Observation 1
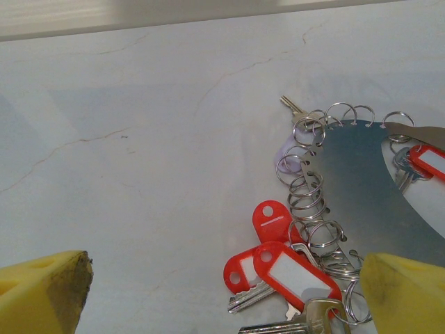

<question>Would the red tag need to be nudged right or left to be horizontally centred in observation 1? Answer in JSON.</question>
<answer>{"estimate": "left"}</answer>
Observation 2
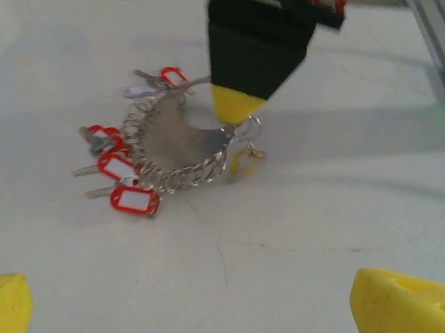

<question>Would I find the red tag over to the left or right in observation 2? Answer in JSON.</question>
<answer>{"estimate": "left"}</answer>
